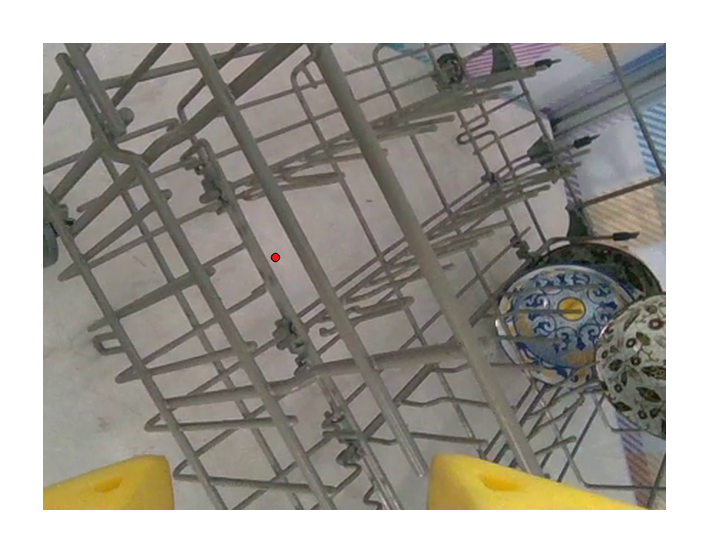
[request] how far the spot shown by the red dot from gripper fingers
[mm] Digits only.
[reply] 328
